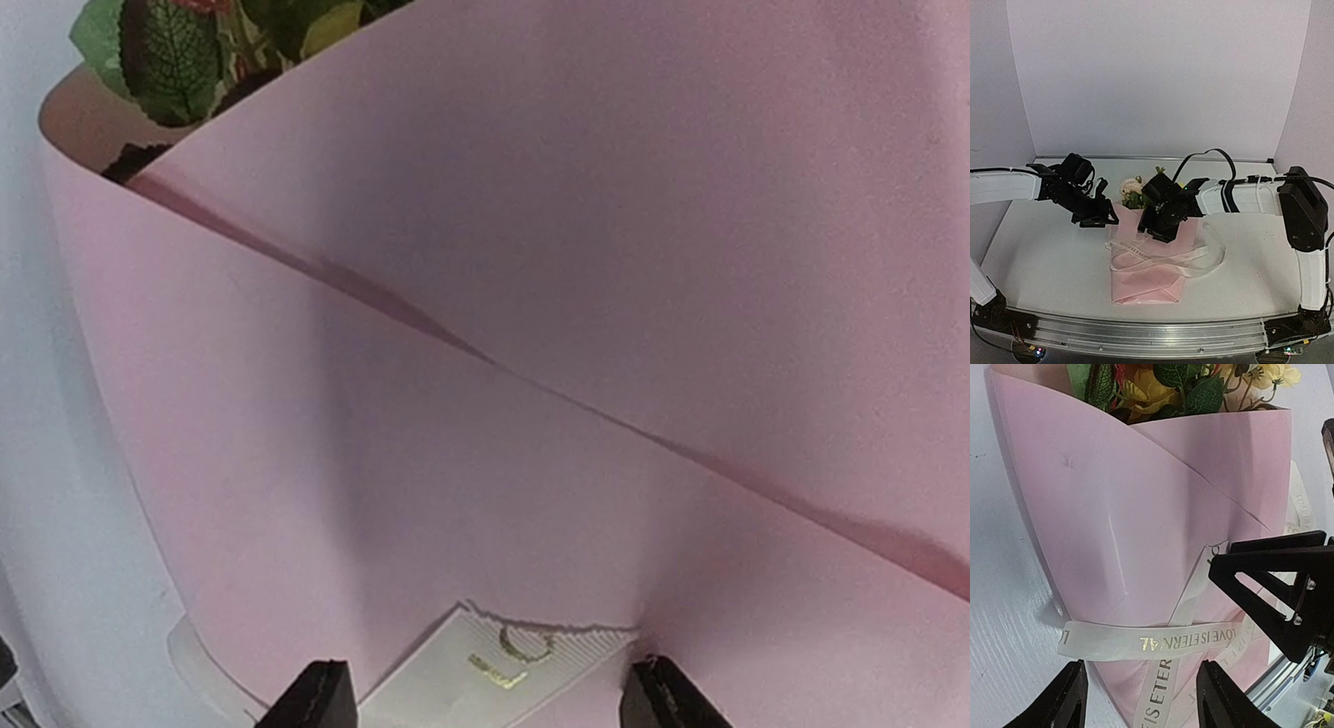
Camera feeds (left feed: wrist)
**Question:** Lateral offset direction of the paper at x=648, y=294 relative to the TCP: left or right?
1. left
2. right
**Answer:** 2. right

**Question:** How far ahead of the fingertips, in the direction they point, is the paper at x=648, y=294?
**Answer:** 14 mm.

